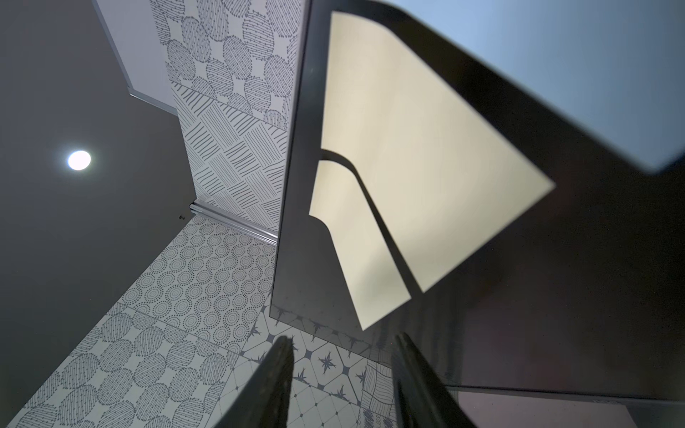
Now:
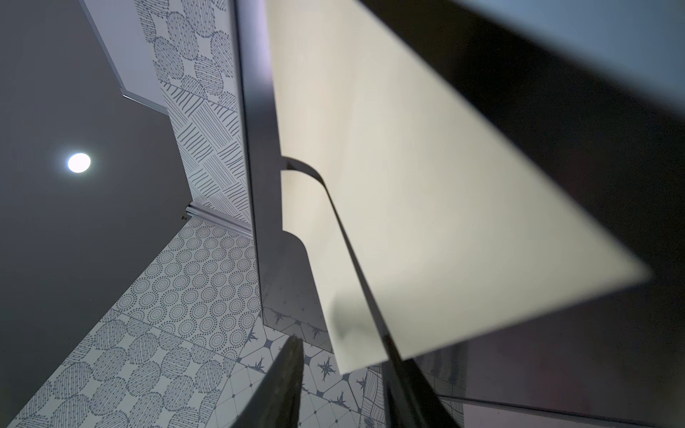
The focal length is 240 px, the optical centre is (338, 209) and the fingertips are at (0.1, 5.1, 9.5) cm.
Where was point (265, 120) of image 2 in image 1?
[312, 118]
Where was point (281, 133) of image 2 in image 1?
[324, 129]
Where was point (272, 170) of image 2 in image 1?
[310, 160]
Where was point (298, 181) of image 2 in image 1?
[331, 169]
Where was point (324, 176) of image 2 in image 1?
[356, 165]
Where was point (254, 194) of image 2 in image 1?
[290, 180]
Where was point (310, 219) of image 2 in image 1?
[337, 205]
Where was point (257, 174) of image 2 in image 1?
[296, 162]
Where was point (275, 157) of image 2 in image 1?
[315, 149]
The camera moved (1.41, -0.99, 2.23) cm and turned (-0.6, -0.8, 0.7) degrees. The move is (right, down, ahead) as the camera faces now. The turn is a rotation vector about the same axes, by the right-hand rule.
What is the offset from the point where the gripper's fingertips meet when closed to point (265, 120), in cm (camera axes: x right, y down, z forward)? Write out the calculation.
Same point in image 1: (312, 118)
Lens distortion: small
Corrected for the turn = (312, 118) rotated by (0.6, 0.8, -0.7) degrees = (314, 116)
Disparity in x = 314 - 265 = 49 px
Pixels from centre = 314 - 338 = -24 px
Depth = (focal length * move right - pixels from centre * move ahead) / disparity = (240 * 1.41 - (-24) * 2.23) / 49 = (338.4 - (-53.52)) / 49 = 391.92 / 49 = 8.0 cm
Right of the camera ≈ -2.4 cm
Down from the camera ≈ -2.8 cm
From the fingertips = (right, down, depth) - fingertips = (-2.4, -2.8, 8.0) - (0.1, 5.1, 9.5) = (-2.5, -7.9, -1.5) cm
Would the fingertips close on that exact spot? no
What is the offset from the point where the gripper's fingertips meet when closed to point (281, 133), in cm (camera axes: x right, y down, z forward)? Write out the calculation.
Same point in image 1: (324, 129)
Lens distortion: small
Corrected for the turn = (324, 129) rotated by (0.6, 0.8, -0.7) degrees = (326, 126)
Disparity in x = 326 - 281 = 45 px
Pixels from centre = 326 - 338 = -12 px
Depth = (focal length * move right - pixels from centre * move ahead) / disparity = (240 * 1.41 - (-12) * 2.23) / 45 = (338.4 - (-26.76)) / 45 = 365.16 / 45 = 8.1 cm
Right of the camera ≈ -1.9 cm
Down from the camera ≈ -2.4 cm
From the fingertips = (right, down, depth) - fingertips = (-1.9, -2.4, 8.1) - (0.1, 5.1, 9.5) = (-2.0, -7.5, -1.4) cm
Would the fingertips close on that exact spot? no
